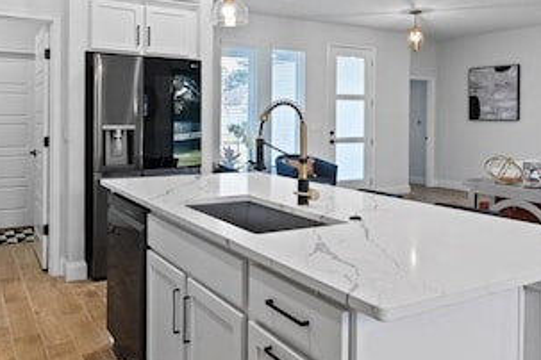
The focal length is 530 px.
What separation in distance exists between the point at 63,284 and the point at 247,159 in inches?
128

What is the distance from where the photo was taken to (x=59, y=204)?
13.4ft

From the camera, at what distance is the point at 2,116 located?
18.2 ft

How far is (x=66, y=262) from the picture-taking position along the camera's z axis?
13.4 ft

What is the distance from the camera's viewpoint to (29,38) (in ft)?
18.0

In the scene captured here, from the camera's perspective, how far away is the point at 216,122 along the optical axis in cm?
598

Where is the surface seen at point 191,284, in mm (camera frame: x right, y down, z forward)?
(-285, 363, 1931)

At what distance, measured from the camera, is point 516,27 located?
7.96 m

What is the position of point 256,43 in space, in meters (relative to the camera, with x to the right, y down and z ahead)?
(-0.20, -1.87, 6.97)

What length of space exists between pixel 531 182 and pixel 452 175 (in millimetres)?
5799

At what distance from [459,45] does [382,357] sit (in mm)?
8757

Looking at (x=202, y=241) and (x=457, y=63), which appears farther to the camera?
(x=457, y=63)

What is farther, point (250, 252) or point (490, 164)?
point (490, 164)

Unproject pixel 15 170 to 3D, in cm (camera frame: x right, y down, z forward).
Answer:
(-281, -13, 569)

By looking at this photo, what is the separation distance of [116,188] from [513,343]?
1.86 meters

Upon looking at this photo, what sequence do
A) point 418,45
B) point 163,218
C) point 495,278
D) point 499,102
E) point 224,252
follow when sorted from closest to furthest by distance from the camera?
point 495,278
point 224,252
point 163,218
point 418,45
point 499,102

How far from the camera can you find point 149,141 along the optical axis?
13.6 feet

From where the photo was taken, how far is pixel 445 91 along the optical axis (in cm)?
935

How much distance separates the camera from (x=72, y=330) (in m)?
3.21

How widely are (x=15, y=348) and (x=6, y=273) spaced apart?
149 centimetres

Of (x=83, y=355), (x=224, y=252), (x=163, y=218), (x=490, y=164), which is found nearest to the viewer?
(x=224, y=252)

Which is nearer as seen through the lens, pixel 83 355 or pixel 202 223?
pixel 202 223

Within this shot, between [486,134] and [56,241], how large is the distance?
7003 millimetres
